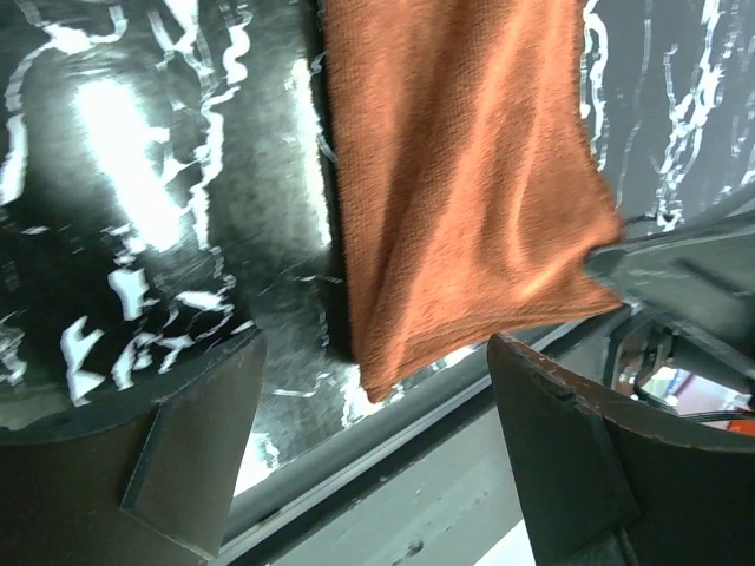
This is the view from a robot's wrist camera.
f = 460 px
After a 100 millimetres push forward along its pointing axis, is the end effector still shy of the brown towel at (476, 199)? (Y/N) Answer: N
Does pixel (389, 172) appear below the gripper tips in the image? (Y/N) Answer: N
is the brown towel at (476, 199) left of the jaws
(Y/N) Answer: N
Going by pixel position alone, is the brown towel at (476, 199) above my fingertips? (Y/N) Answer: Y
